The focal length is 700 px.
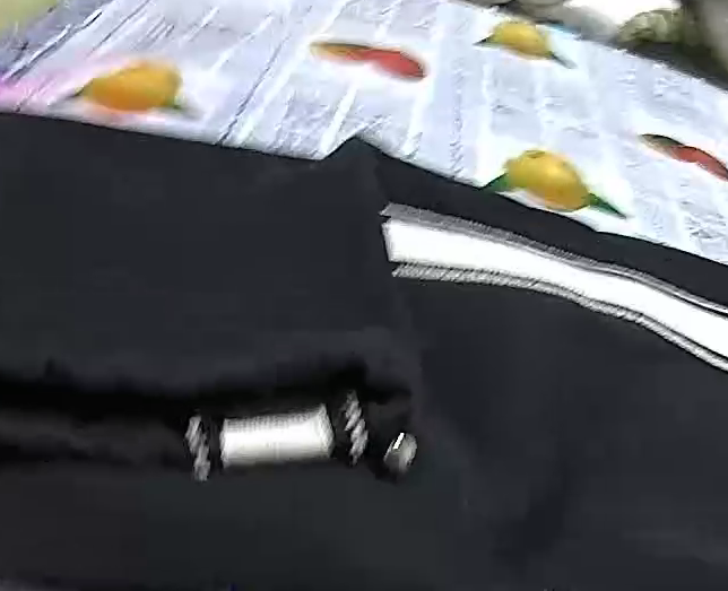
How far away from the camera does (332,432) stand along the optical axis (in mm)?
176

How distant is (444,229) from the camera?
0.960 feet

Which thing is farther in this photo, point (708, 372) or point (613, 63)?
point (613, 63)

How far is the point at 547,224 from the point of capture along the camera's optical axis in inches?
12.34

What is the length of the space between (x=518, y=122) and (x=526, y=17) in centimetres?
29.1

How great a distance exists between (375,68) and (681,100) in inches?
11.57

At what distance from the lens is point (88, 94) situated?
1.190 feet

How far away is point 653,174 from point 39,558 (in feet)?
1.369

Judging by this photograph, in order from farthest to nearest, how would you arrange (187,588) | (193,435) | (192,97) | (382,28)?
1. (382,28)
2. (192,97)
3. (193,435)
4. (187,588)

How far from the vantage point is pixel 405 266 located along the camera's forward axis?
0.886 feet

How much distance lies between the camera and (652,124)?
0.504 m

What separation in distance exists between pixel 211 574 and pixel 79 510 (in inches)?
1.48

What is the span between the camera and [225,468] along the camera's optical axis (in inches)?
6.66

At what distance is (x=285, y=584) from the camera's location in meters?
0.150

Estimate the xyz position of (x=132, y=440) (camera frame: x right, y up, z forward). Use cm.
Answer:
(-5.9, -3.5, 16.7)

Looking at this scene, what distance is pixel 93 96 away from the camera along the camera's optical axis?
36.2 centimetres

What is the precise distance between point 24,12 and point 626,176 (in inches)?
17.51

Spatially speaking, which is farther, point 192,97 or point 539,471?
point 192,97

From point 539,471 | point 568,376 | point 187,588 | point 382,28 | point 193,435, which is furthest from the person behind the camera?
point 382,28

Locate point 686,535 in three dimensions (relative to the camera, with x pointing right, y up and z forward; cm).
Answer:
(10.3, -7.3, 19.5)

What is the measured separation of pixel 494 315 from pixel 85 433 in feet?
0.483

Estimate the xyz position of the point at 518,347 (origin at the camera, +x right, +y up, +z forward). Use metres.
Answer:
(0.054, -0.018, 0.242)

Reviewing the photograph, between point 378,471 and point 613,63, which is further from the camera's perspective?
point 613,63
